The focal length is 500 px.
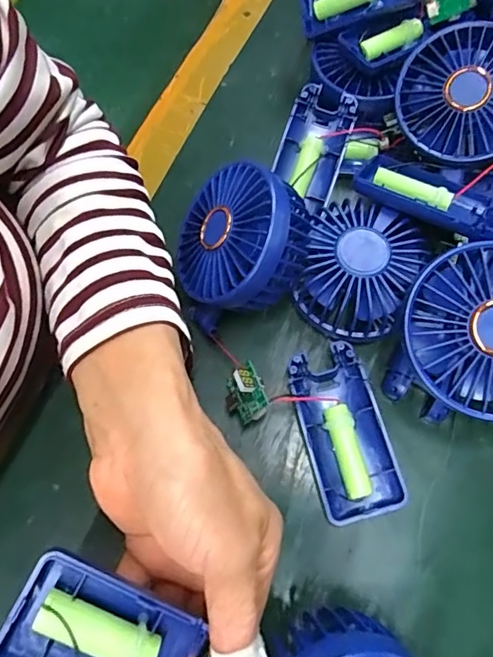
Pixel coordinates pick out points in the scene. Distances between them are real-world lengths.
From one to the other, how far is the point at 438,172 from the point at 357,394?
15.1 cm

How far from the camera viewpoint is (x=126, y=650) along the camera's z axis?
0.703 feet

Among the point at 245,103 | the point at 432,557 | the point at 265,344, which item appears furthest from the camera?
the point at 245,103

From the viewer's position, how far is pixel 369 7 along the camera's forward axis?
12.53 inches

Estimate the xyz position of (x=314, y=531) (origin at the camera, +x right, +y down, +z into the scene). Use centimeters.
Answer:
(3.8, 10.7, 29.3)

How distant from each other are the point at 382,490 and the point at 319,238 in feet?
0.48

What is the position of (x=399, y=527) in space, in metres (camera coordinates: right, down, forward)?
(0.084, 0.104, 0.288)

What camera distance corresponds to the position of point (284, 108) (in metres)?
0.38

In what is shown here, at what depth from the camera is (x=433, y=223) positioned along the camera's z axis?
285 millimetres

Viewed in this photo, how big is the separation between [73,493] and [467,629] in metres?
0.22

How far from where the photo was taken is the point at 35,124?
0.831ft

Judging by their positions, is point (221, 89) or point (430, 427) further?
point (221, 89)

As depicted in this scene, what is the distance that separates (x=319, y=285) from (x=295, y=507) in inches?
4.96

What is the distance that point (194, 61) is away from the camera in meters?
0.39

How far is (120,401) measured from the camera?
21.6 cm

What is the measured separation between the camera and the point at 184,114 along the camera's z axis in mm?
382

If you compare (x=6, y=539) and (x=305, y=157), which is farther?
(x=305, y=157)

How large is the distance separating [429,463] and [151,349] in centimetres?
17.5

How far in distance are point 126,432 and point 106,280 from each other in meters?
0.07

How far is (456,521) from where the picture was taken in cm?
28.6

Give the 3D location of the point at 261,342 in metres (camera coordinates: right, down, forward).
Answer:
(0.011, 0.006, 0.322)

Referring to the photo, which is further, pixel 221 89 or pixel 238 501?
pixel 221 89

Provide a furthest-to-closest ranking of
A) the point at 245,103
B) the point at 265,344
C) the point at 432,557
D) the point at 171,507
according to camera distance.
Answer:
the point at 245,103, the point at 265,344, the point at 432,557, the point at 171,507
